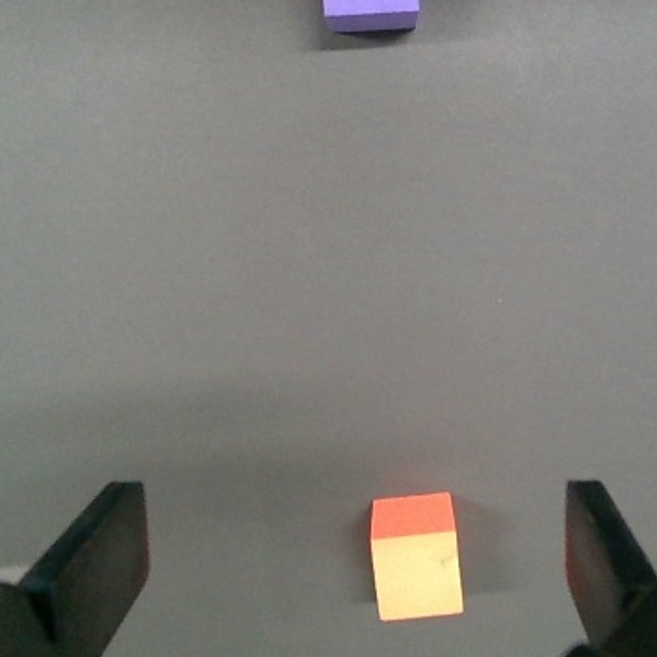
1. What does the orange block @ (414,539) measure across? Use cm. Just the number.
5.9
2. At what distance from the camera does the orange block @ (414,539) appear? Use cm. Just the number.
50.5
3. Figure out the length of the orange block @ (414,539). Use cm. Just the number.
8.5
